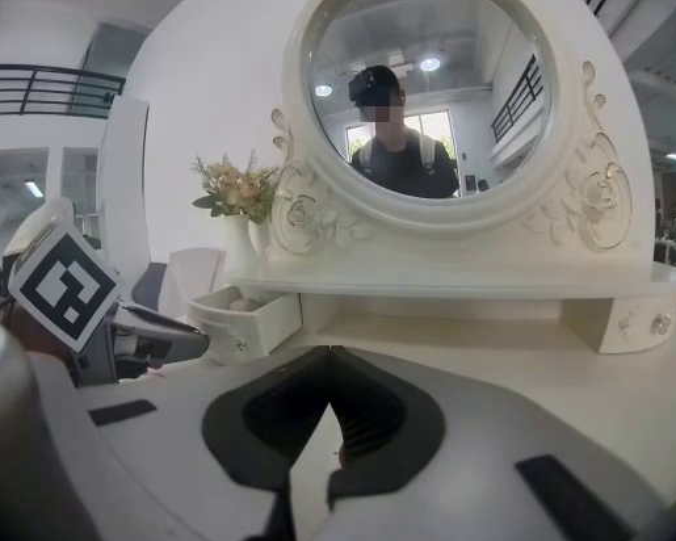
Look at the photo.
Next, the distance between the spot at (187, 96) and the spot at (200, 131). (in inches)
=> About 10.0 in.
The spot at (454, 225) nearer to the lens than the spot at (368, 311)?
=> Yes.
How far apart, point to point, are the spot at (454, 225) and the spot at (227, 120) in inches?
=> About 23.7 in.
